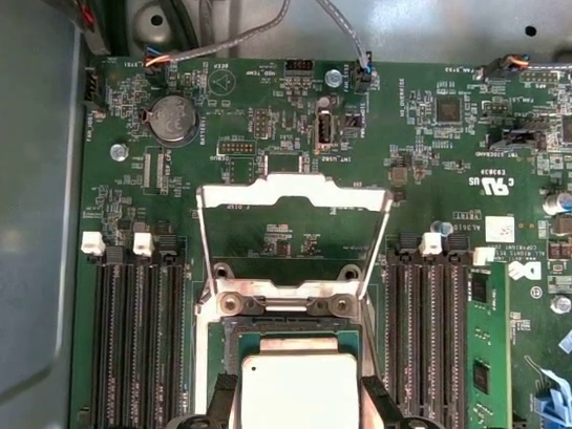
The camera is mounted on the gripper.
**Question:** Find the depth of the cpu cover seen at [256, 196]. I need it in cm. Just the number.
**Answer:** 12.9

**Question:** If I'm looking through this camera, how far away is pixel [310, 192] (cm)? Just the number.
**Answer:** 12.9

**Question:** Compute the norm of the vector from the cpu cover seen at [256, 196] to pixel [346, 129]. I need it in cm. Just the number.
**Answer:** 7.1

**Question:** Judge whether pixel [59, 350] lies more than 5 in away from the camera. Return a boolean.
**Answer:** True

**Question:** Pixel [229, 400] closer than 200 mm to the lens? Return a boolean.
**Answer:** True

